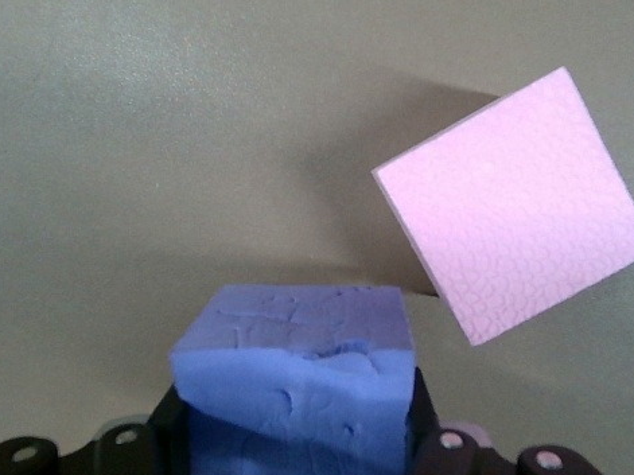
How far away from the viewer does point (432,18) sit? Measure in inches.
7.8 inches
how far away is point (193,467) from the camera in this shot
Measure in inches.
5.5 inches
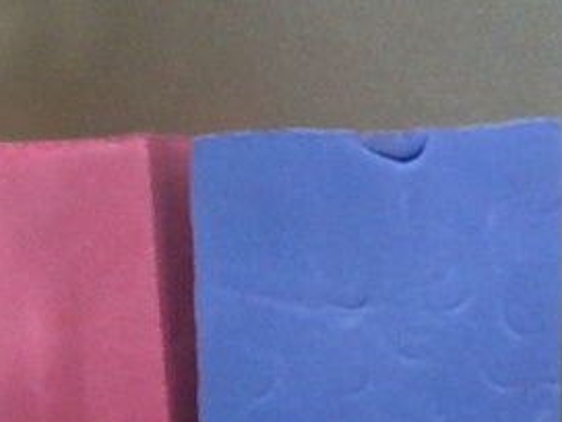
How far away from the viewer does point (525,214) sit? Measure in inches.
4.5 inches
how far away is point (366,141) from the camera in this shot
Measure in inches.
4.8 inches
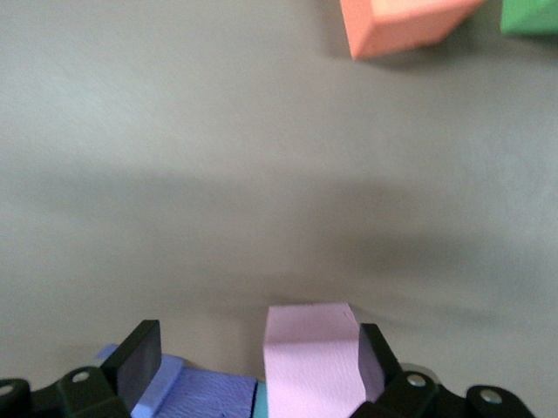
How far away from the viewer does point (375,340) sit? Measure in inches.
5.2 inches
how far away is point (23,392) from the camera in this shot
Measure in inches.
3.8 inches
